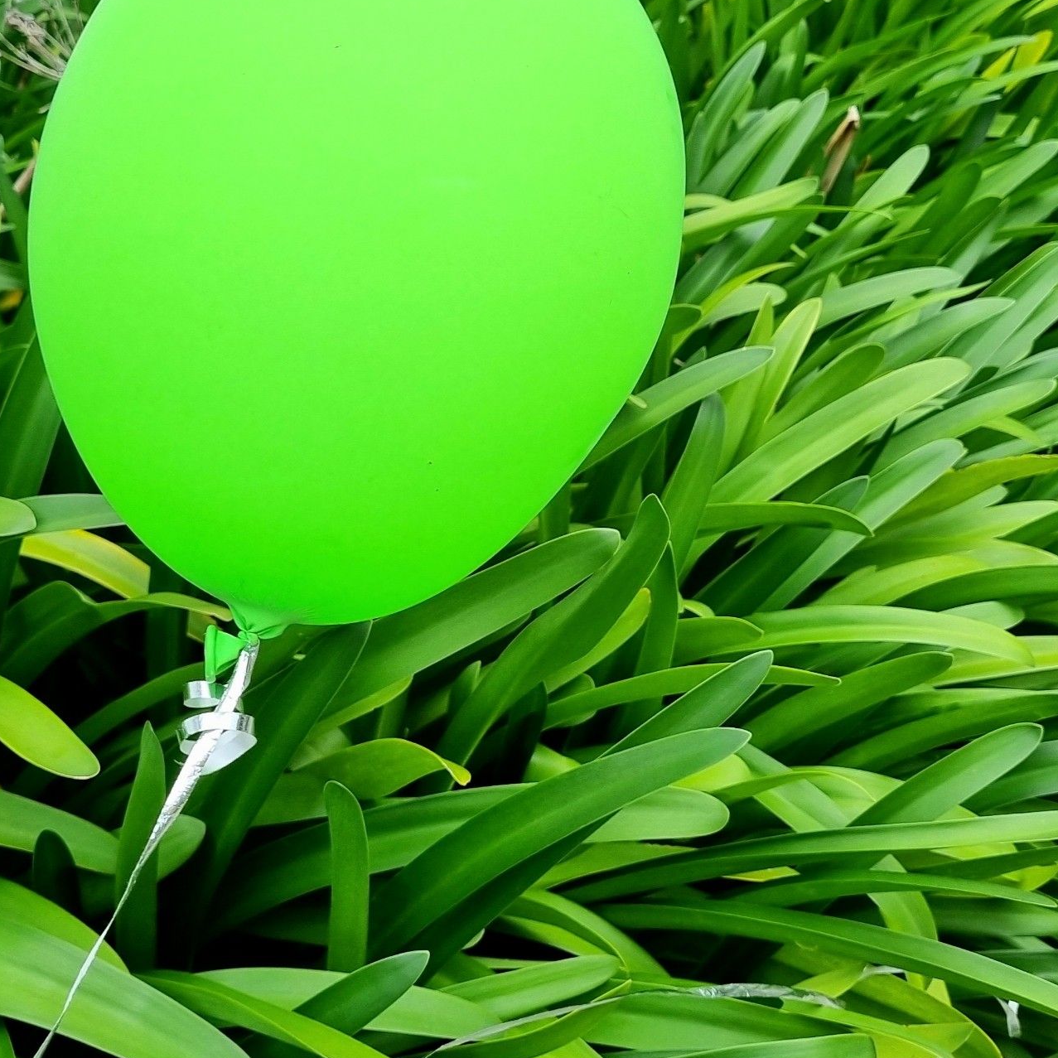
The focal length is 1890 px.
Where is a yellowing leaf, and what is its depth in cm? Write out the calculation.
Location: (91, 560)
Opposite edges: (23, 538), (147, 582)
Apparent size = sqrt((147 - 23)**2 + (582 - 538)**2) = 132 px
Real size ~ 6.5 cm
Distance = focal length * real size / apparent size = 1890 * 6.5 / 132 = 93.1 cm
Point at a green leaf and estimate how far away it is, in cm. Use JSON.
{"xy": [40, 992], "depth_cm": 72.6}
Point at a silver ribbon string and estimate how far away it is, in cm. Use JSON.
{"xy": [200, 759], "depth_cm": 69.3}
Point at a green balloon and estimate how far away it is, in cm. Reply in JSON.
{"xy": [355, 227], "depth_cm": 61.8}
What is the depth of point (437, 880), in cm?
80.2
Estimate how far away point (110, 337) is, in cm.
65.8
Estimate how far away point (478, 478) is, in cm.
67.2
